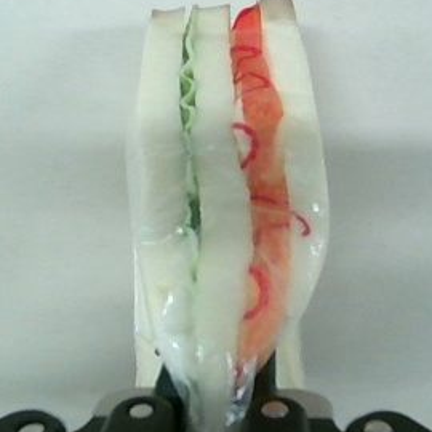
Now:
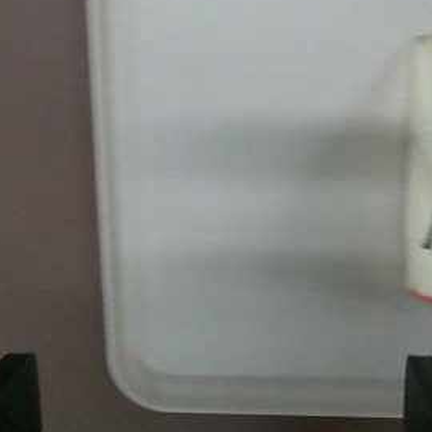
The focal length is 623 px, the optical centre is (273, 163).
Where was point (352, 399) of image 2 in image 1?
out of view
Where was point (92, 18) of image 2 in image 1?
out of view
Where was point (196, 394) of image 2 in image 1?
out of view
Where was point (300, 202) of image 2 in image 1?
[78, 235]
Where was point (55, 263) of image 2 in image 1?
out of view
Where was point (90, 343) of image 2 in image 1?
out of view
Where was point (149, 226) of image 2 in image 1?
out of view
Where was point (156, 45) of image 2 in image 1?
out of view
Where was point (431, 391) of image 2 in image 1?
on the gripper
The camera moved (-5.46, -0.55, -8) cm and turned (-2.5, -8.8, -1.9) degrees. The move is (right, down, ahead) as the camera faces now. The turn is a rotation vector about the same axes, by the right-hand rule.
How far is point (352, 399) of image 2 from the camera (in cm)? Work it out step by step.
In image 1: out of view, so can't triangulate
Estimated depth ≈ 36.7 cm
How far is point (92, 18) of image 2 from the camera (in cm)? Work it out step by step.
In image 1: out of view, so can't triangulate
Estimated depth ≈ 31.4 cm
